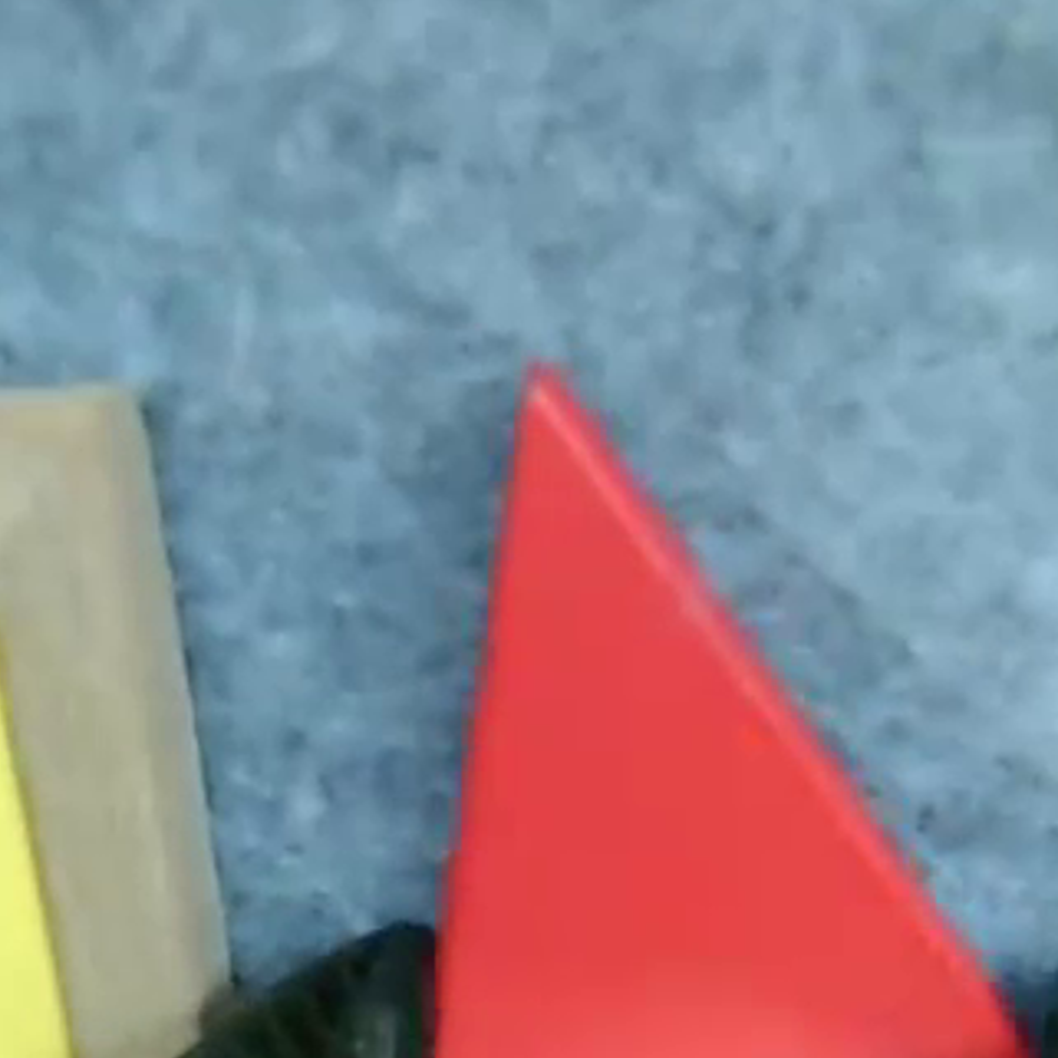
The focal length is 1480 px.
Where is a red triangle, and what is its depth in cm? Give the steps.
Position in the image: (720, 1036)
Endpoints: (446, 924), (1000, 1007)
Size in pixels = √((1000 − 446)² + (1007 − 924)²) = 560 px
Real size ≈ 4.0 cm
Distance from the camera = focal length × real size ÷ size in pixels = 1480 × 4.0 ÷ 560 = 10.6 cm
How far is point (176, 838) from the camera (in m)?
0.11
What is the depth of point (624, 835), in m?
0.10
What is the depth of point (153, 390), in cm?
10.2
